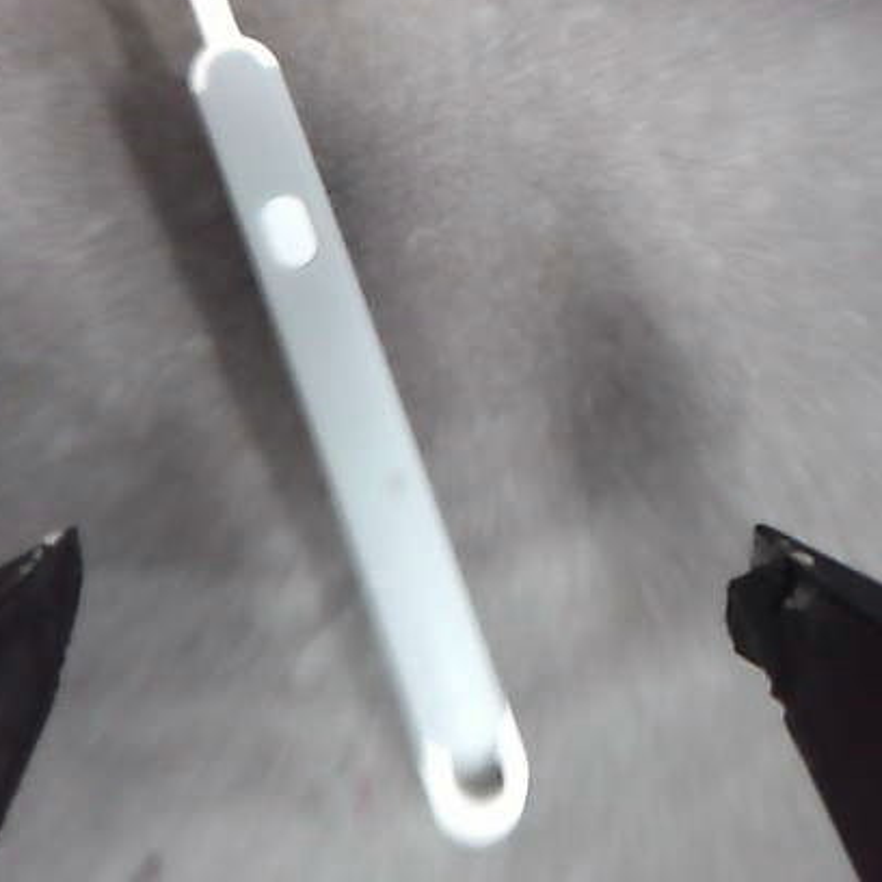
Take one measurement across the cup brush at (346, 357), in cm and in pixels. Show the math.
Physical span ≈ 2.0 cm
Edge pixels: (292, 376), (382, 345)
Span in the image = √((382 - 292)² + (376 - 345)²) = 95 px
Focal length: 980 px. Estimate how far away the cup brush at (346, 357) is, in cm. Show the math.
Depth = focal length × physical span / span in the image = 980 × 2.0 / 95 = 20.6 cm
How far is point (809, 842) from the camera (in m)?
0.203
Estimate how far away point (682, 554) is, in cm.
21.3
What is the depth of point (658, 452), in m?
0.218
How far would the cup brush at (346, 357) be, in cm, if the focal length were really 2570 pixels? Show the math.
Depth = focal length × physical span / span in the image = 2570 × 2.0 / 95 = 54.1 cm
